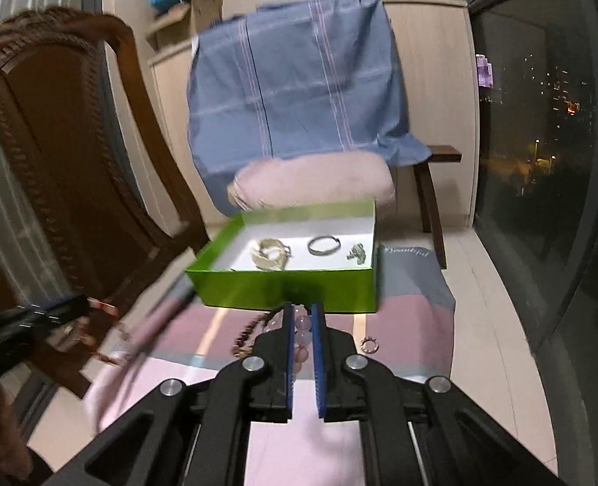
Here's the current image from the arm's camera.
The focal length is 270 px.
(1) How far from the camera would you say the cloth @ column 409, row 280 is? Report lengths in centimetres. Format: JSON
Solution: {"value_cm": 37.7}
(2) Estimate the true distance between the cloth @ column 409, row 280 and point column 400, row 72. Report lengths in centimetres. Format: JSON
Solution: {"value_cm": 96.8}
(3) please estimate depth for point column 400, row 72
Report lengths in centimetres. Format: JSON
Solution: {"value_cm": 90.6}
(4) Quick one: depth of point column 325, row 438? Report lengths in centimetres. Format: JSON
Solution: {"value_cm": 21.2}
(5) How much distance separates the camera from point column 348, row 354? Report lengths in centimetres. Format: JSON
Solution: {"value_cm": 8.3}
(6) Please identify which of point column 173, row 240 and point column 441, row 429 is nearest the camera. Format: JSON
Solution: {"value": "point column 441, row 429"}
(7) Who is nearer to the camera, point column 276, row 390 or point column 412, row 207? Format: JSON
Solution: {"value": "point column 276, row 390"}
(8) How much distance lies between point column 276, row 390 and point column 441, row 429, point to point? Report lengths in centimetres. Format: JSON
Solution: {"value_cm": 4.7}
